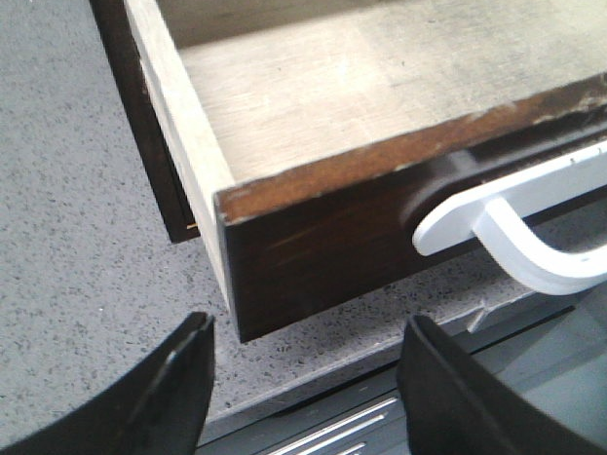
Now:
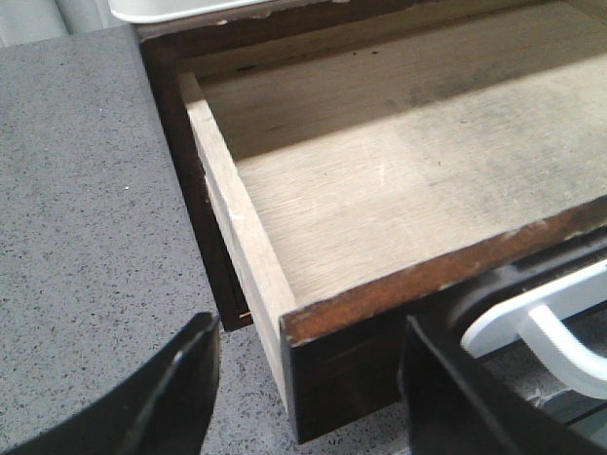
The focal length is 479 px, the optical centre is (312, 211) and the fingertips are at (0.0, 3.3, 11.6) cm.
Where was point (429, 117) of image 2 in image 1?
[395, 14]
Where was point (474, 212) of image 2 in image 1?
[435, 116]
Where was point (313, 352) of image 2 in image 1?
[252, 236]
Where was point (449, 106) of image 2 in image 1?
[417, 4]
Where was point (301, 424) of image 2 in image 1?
[242, 319]
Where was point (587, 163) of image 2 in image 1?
[553, 71]
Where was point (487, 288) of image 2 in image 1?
[444, 179]
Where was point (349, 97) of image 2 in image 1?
out of view
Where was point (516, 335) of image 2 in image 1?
[471, 233]
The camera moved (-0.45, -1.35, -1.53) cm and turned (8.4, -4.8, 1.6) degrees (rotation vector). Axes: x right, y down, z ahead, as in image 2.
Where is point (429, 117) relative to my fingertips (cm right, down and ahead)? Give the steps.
Same point in image 1: (395, 14)
Lens distortion: small
Corrected for the turn = (395, 14) rotated by (-8.4, 4.8, -1.6) degrees = (428, 87)
Parallax in y = 87 − 117 = -30 px
Pixels from centre = 87 − 211 = -124 px
Depth = (focal length × move down − pixels from centre × move ahead) / parallax = (479 × (-1.35) − (-124) × (-1.53)) / (-30) = (-646.65 − 189.72) / (-30) = -836.37 / (-30) = 27.9 cm
Right of the camera = (x − centre x) × depth / focal length = (429 − 312) × 27.9 / 479 = 6.8 cm
Down from the camera = (y − centre y) × depth / focal length = (117 − 211) × 27.9 / 479 = -5.5 cm
Offset = (right, down, depth) − fingertips = (6.8, -5.5, 27.9) − (0.0, 3.3, 11.6) = (6.8, -8.8, 16.3) cm
Between the fingers? no
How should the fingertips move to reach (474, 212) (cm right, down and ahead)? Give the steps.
Same point in image 1: (435, 116)
Lens distortion: small
Corrected for the turn = (435, 116) rotated by (-8.4, 4.8, -1.6) degrees = (474, 182)
Parallax in y = 182 − 212 = -30 px
Pixels from centre = 182 − 211 = -29 px
Depth = (focal length × move down − pixels from centre × move ahead) / parallax = (479 × (-1.35) − (-29) × (-1.53)) / (-30) = (-646.65 − 44.37) / (-30) = -691.02 / (-30) = 23.0 cm
Right of the camera = (x − centre x) × depth / focal length = (474 − 312) × 23.0 / 479 = 7.8 cm
Down from the camera = (y − centre y) × depth / focal length = (212 − 211) × 23.0 / 479 = 0.0 cm
Offset = (right, down, depth) − fingertips = (7.8, 0.0, 23.0) − (0.0, 3.3, 11.6) = (7.8, -3.3, 11.4) cm
Between the fingers? no
